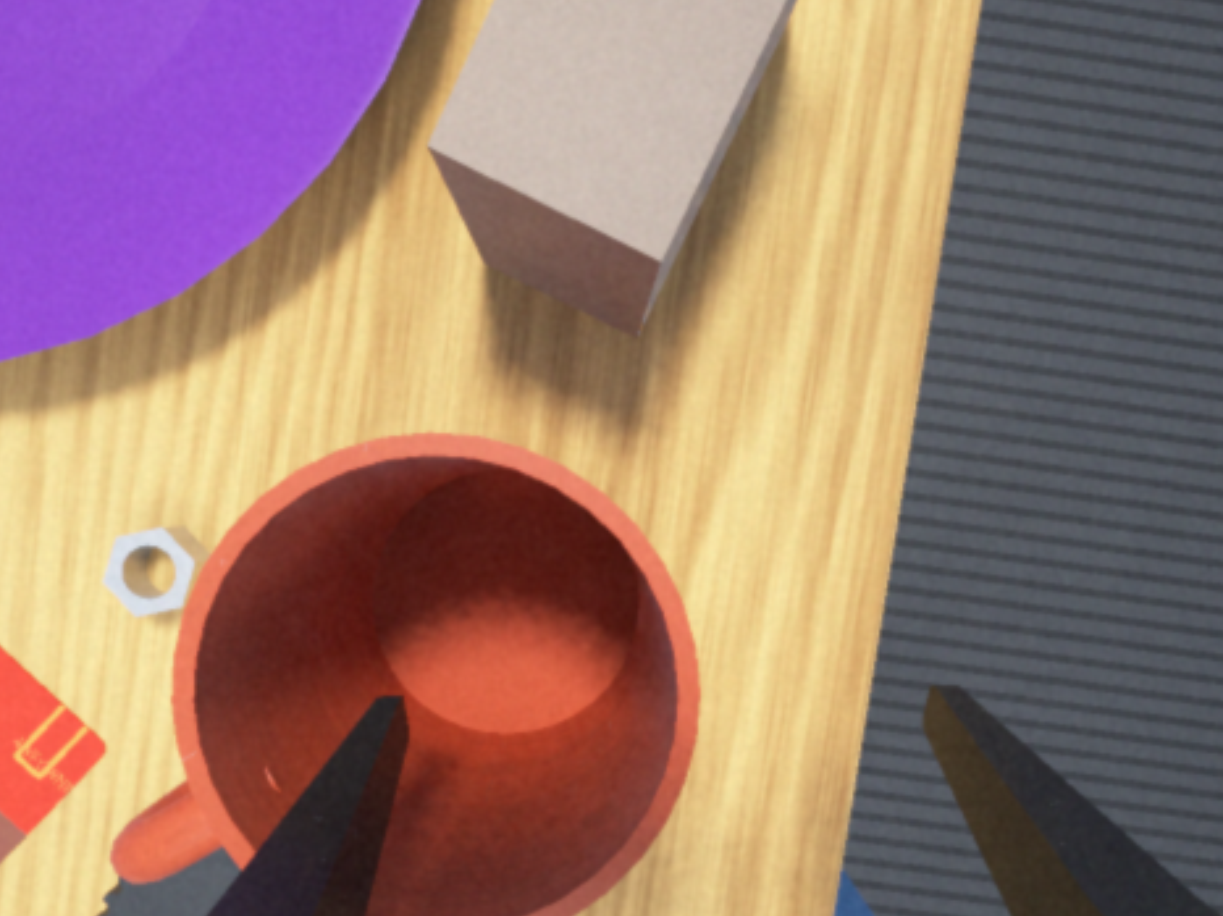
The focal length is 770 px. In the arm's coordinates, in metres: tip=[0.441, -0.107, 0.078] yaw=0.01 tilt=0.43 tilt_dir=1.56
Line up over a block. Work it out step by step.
Block: pixel (618, 82)
Spot straight below the gripper: (638, 628)
Offset right in the image ≈ -0.006 m
Offset up in the image ≈ 0.100 m
Image right, in the arm's axes = (cos(yaw), sin(yaw)) = (cos(0.01), sin(0.01)) = (1.000, 0.010)
Image up, in the arm's axes = (-sin(yaw), cos(yaw)) = (-0.010, 1.000)
Move = offset right · image right + offset up · image up = -0.006 · (1.000, 0.010) + 0.100 · (-0.010, 1.000) = (-0.007, 0.100) m
Target = tip + move = (0.441, -0.107) + (-0.007, 0.100) = (0.434, -0.007) m
Distance to move = √((-0.007)² + 0.100²) = 0.100 m
Lined up before moving (within 0.02 m)? 0.100 ≥ 0.02, so no
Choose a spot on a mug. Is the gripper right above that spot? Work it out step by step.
Mug: pixel (473, 665)
Spot straight below the gripper: (638, 628)
Offset right in the image ≈ -0.041 m
Offset up in the image ≈ -0.008 m
Image right, in the arm's axes = (cos(yaw), sin(yaw)) = (cos(0.01), sin(0.01)) = (1.000, 0.010)
Image up, in the arm's axes = (-sin(yaw), cos(yaw)) = (-0.010, 1.000)
Move = offset right · image right + offset up · image up = -0.041 · (1.000, 0.010) + (-0.008) · (-0.010, 1.000) = (-0.041, -0.008) m
Target = tip + move = (0.441, -0.107) + (-0.041, -0.008) = (0.400, -0.115) m
Distance to move = √((-0.041)² + (-0.008)²) = 0.042 m
Lined up (within 0.02 m)? 0.042 ≥ 0.02, so no
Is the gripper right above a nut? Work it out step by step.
Nut: pixel (135, 568)
Spot straight below the gripper: (638, 628)
Offset right in the image ≈ -0.123 m
Offset up in the image ≈ 0.018 m
Image right, in the arm's axes = (cos(yaw), sin(yaw)) = (cos(0.01), sin(0.01)) = (1.000, 0.010)
Image up, in the arm's axes = (-sin(yaw), cos(yaw)) = (-0.010, 1.000)
Move = offset right · image right + offset up · image up = -0.123 · (1.000, 0.010) + 0.018 · (-0.010, 1.000) = (-0.123, 0.017) m
Target = tip + move = (0.441, -0.107) + (-0.123, 0.017) = (0.318, -0.090) m
Distance to move = √((-0.123)² + 0.017²) = 0.124 m
Lined up (within 0.02 m)? 0.124 ≥ 0.02, so no
